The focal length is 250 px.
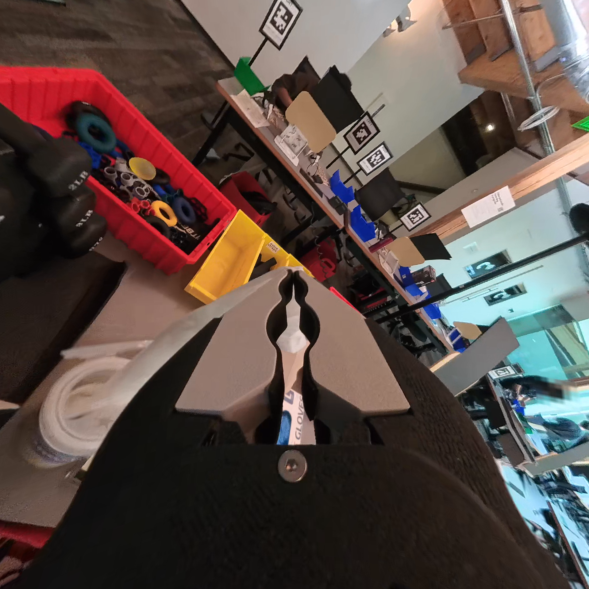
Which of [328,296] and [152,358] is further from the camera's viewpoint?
[152,358]

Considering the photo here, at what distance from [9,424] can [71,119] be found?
60.2 cm

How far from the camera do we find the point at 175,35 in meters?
2.882

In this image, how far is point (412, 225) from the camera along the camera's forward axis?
3.207 metres

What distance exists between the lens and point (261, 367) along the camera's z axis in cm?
7.6

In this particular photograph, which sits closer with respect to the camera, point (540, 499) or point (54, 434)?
point (54, 434)

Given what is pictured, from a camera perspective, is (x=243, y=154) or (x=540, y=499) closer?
(x=243, y=154)

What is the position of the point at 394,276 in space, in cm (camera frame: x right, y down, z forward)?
(93.1, -16.5, 231.2)

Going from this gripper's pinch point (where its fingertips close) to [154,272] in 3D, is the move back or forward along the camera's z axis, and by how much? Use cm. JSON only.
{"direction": "forward", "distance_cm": 39.7}

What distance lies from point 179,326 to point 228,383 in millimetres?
128

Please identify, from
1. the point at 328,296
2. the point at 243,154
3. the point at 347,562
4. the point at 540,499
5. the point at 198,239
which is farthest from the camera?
the point at 540,499

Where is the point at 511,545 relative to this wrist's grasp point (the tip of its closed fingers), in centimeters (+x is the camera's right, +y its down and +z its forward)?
(3.7, 5.6, -11.1)

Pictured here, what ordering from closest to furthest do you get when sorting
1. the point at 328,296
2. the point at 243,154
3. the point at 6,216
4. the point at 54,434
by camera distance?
the point at 328,296 → the point at 6,216 → the point at 54,434 → the point at 243,154

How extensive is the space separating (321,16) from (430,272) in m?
3.679

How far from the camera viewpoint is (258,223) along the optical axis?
6.866 feet

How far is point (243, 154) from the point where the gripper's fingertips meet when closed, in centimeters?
310.0

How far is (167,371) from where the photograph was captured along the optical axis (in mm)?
75

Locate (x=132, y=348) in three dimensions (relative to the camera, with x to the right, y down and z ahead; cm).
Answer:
(-29.4, 9.7, 44.7)

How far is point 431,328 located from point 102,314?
2821mm

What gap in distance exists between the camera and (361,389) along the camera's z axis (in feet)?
0.228

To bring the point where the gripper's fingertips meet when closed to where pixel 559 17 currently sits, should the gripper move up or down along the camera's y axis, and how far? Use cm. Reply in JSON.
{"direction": "up", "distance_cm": 220.9}

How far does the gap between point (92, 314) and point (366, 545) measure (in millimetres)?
505

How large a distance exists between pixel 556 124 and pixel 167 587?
6313mm

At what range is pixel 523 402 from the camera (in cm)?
424.4

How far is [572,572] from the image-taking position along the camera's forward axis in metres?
2.327

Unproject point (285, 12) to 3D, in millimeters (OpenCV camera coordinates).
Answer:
(-69, -2236, 1959)

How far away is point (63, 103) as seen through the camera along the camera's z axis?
0.522 meters
